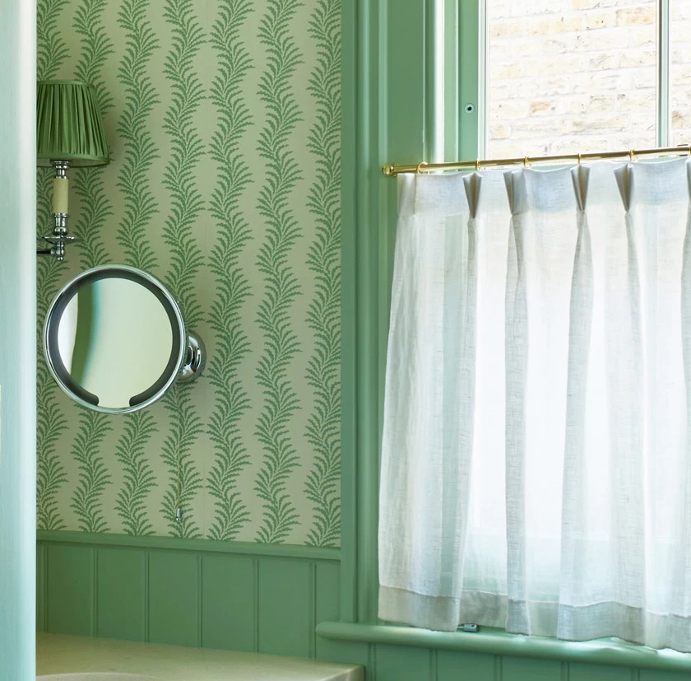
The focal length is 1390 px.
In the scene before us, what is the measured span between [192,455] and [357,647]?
47 centimetres

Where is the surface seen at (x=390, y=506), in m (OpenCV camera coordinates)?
(0.07, 0.28, 2.31)

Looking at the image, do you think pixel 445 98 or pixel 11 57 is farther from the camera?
pixel 445 98

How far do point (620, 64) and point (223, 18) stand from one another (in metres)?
0.70

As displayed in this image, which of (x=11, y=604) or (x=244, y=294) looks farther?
(x=244, y=294)

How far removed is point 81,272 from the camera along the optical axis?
262 cm

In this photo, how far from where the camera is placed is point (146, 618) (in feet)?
8.37

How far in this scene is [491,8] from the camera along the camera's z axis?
2381mm

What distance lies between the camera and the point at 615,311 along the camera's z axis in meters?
2.21

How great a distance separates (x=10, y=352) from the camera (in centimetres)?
119

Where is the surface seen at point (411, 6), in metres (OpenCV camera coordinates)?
(0.10, -0.54, 2.39)

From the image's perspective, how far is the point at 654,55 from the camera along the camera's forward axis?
7.45ft

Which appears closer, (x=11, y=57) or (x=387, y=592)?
(x=11, y=57)

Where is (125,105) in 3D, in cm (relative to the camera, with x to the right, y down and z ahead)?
(-41, -43, 261)

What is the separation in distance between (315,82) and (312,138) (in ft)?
0.31

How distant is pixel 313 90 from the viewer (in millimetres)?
2453

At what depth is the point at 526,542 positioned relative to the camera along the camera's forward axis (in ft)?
7.27

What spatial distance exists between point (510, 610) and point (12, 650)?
121 cm

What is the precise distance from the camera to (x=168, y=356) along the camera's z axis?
2.43 meters

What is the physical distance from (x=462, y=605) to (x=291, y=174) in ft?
2.62

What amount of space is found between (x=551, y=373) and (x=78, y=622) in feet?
3.41
